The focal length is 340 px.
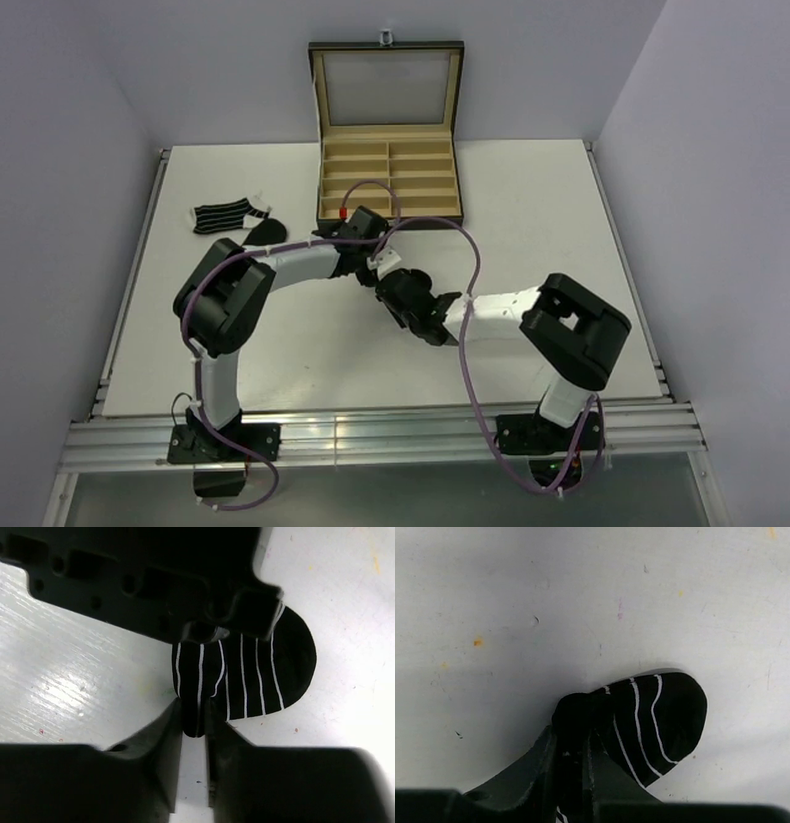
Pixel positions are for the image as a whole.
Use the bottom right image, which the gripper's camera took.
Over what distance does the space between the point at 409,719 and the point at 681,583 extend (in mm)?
122

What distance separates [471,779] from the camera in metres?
0.141

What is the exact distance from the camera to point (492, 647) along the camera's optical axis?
0.395ft

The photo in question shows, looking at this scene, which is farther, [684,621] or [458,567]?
[684,621]

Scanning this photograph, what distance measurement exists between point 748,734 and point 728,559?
134 millimetres

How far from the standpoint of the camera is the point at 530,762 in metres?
0.098

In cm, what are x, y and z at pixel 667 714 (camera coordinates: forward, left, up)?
(16.9, -3.8, -2.0)

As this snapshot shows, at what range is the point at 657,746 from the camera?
170 millimetres

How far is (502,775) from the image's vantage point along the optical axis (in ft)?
0.289

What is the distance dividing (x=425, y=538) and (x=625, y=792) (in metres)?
0.089

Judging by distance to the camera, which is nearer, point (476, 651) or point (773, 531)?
point (476, 651)

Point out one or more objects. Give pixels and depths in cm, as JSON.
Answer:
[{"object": "striped sock", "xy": [657, 722], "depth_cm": 16.7}]

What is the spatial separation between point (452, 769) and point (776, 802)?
321mm

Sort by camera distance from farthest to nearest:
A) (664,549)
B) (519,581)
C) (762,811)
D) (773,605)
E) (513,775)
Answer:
(773,605) → (664,549) → (519,581) → (513,775) → (762,811)

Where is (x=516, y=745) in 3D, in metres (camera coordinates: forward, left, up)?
(0.144, 0.033, -0.031)

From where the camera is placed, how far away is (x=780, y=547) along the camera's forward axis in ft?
0.558

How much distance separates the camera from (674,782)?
220 mm

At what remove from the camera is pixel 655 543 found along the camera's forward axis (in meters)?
0.135
